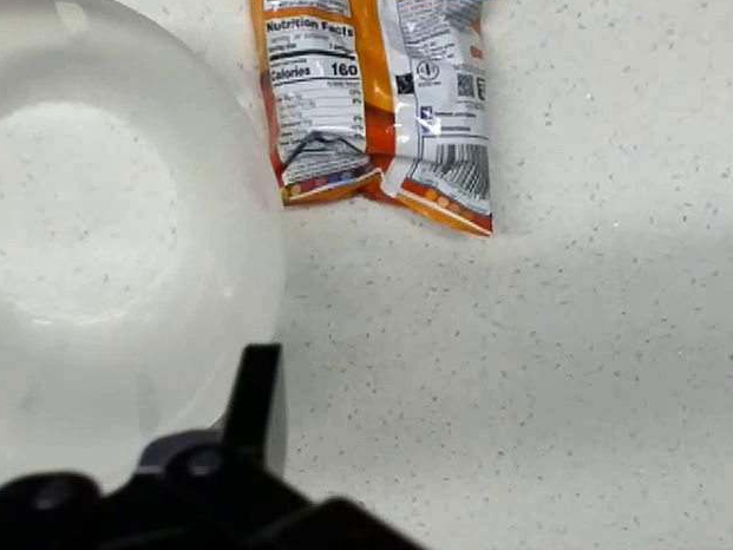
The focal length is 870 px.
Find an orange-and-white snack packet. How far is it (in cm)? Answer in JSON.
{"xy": [371, 35], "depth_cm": 37.9}
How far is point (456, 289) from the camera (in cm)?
44.3
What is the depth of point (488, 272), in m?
0.44
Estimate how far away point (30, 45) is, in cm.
36.8
